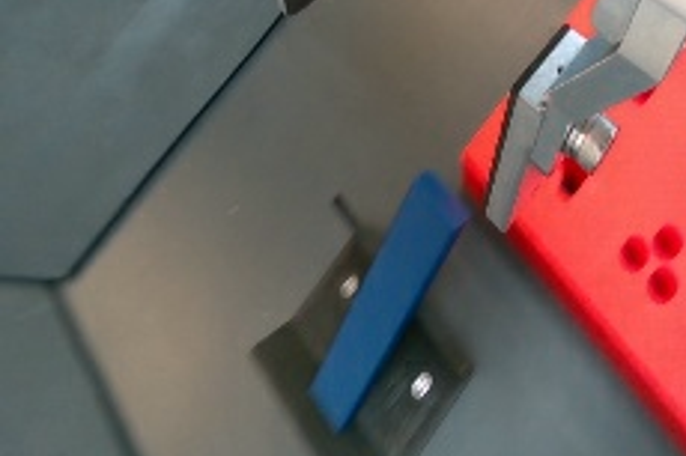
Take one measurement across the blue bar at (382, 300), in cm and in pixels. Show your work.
Physical span ≈ 3.6 cm
Opposite edges: (359, 289), (410, 315)
Apparent span = √((410 − 359)² + (315 − 289)²) = 57 px
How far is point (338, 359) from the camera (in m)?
0.312
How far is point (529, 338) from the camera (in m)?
0.334
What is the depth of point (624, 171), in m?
0.300
